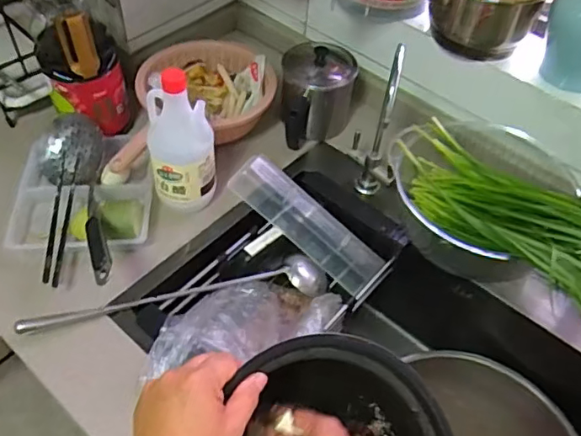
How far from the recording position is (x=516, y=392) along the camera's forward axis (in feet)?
2.712

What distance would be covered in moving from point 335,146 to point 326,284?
0.243 m

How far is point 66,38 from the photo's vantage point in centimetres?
75.2

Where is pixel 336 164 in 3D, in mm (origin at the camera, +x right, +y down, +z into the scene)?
(80, -93, 949)

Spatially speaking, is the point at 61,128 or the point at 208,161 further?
the point at 61,128

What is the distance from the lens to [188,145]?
28.06 inches

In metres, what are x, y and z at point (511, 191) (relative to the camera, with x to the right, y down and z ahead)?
(0.304, -0.036, 0.751)

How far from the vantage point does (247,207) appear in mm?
814

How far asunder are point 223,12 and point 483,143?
0.558 metres

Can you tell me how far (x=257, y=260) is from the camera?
2.622 feet

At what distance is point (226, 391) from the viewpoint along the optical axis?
16.70 inches

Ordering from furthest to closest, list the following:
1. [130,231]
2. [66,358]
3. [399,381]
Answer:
[130,231] → [66,358] → [399,381]

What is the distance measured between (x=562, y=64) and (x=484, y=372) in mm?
482

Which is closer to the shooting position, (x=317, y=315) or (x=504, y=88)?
(x=317, y=315)

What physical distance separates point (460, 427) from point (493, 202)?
397 mm

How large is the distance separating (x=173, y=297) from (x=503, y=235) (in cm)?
43.2

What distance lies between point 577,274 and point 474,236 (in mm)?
133

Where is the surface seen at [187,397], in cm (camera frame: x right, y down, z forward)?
(-7.4, 12.8, 39.1)

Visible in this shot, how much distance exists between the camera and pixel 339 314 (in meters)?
0.733

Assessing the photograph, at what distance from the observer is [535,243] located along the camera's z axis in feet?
2.154

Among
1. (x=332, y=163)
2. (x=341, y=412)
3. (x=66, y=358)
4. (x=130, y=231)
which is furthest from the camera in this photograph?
(x=332, y=163)

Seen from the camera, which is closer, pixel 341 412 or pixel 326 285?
pixel 341 412

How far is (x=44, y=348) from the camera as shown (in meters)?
0.662
